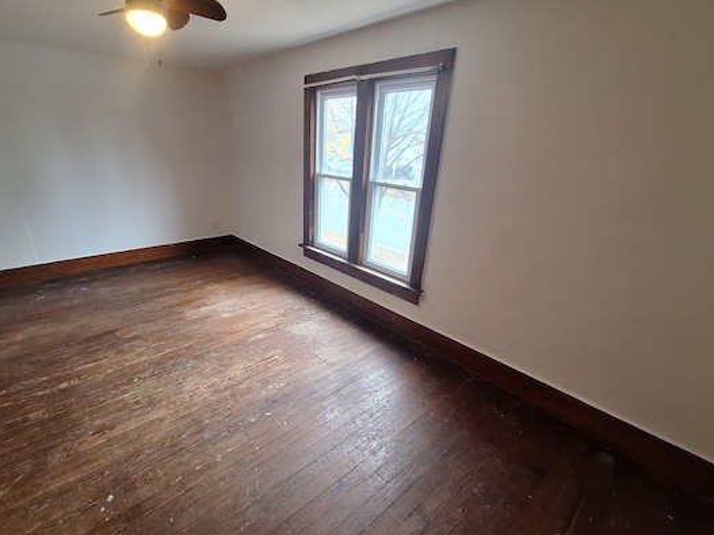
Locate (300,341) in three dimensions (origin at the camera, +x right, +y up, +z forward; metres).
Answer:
(-0.44, -0.57, 2.51)

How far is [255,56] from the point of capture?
3.26 m

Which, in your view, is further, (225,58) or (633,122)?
(225,58)

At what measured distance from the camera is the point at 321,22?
2.30 m

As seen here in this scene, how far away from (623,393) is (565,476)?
51cm

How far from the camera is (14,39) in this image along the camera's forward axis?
2686 millimetres

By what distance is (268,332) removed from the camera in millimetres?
2604

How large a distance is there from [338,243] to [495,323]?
1609mm

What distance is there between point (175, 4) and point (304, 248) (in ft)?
6.95

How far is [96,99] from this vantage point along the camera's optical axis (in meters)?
3.22

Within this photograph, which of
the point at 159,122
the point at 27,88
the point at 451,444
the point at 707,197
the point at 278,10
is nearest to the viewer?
the point at 707,197

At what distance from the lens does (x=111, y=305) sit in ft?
9.32

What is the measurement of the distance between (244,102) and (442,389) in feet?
11.6

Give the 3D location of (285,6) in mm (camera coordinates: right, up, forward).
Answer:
(-430, 1528, 2013)

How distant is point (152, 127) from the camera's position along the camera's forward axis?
11.8 feet

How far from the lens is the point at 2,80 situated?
2.74 meters

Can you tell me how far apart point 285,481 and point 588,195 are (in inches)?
77.1

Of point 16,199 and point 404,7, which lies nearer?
point 404,7

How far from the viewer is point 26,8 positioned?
2.03 metres

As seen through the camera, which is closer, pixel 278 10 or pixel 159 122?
pixel 278 10

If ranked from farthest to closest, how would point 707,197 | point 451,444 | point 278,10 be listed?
1. point 278,10
2. point 451,444
3. point 707,197

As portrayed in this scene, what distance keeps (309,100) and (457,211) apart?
1715mm

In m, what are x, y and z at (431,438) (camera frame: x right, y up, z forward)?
(0.38, -0.90, 1.76)
